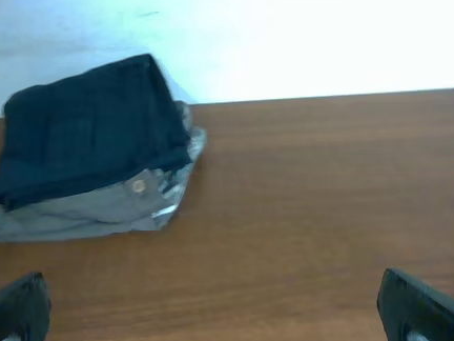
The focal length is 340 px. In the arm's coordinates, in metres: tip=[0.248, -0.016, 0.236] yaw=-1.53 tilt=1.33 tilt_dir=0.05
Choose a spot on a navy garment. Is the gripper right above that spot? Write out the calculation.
Navy garment: at (95, 129)
Going straight down, the gripper lands: below the image
Error right in the image: about -0.174 m
Error up in the image: about 0.346 m
Image right, in the arm's axes = (cos(yaw), sin(yaw)) = (cos(-1.53), sin(-1.53)) = (0.041, -0.999)
Image up, in the arm's axes = (-sin(yaw), cos(yaw)) = (0.999, 0.041)
Move = error right * image right + error up * image up = -0.174 * (0.041, -0.999) + 0.346 * (0.999, 0.041) = (0.339, 0.188) m
Target = tip + move = (0.248, -0.016) + (0.339, 0.188) = (0.587, 0.172) m
Length of the move = sqrt(0.339^2 + 0.188^2) = 0.388 m
Lined up (within 0.02 m)? 0.388 >= 0.02, so no
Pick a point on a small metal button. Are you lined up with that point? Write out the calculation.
Small metal button: at (139, 184)
Going straight down, the gripper lands: below the image
Error right in the image: about -0.097 m
Error up in the image: about 0.248 m
Image right, in the arm's axes = (cos(yaw), sin(yaw)) = (cos(-1.53), sin(-1.53)) = (0.041, -0.999)
Image up, in the arm's axes = (-sin(yaw), cos(yaw)) = (0.999, 0.041)
Move = error right * image right + error up * image up = -0.097 * (0.041, -0.999) + 0.248 * (0.999, 0.041) = (0.244, 0.107) m
Target = tip + move = (0.248, -0.016) + (0.244, 0.107) = (0.492, 0.091) m
Length of the move = sqrt(0.244^2 + 0.107^2) = 0.266 m
Lined up (within 0.02 m)? 0.266 >= 0.02, so no
